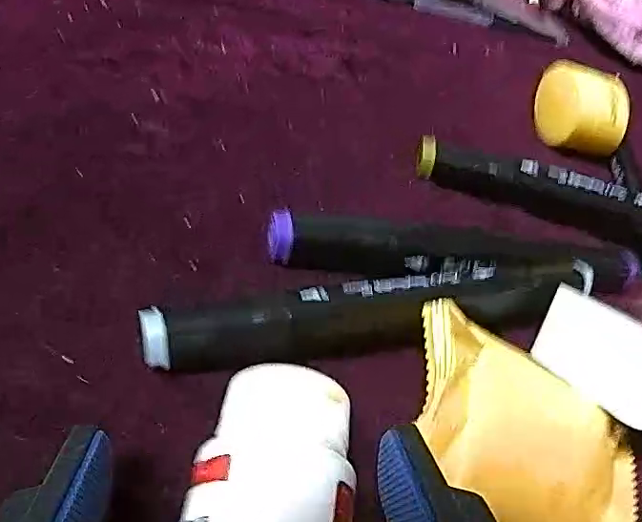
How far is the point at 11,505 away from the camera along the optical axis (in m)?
0.083

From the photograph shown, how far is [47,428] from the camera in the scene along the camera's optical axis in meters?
0.124

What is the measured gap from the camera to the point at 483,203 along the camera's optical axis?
22.3cm

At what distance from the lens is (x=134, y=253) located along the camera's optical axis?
0.162 metres

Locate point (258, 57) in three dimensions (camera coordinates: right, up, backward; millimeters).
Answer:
(-25, 88, -242)

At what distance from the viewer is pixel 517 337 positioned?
184 millimetres

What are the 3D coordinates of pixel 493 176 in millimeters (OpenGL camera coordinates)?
(67, 33, -217)

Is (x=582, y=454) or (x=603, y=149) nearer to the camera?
(x=582, y=454)

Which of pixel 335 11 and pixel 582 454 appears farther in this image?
pixel 335 11

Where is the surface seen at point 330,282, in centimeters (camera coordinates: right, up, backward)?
(0.3, -0.7, -17.5)

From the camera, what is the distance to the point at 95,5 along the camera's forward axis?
0.786 ft

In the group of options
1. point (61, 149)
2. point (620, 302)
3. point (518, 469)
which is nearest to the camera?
point (518, 469)

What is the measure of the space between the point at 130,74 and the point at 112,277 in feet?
0.321

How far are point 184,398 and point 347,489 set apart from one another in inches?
2.03

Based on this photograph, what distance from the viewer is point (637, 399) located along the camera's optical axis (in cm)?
13.3

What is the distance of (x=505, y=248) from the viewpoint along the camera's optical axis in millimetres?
189

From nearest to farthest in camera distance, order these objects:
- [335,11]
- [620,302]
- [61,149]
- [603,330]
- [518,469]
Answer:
[518,469], [603,330], [61,149], [620,302], [335,11]

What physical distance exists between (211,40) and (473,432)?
19.7 cm

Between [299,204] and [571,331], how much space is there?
0.095 metres

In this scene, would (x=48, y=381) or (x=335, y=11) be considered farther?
(x=335, y=11)

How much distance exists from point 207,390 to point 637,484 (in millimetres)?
141

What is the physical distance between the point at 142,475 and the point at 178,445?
1.2 cm

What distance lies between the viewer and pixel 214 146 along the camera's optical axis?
0.199 m
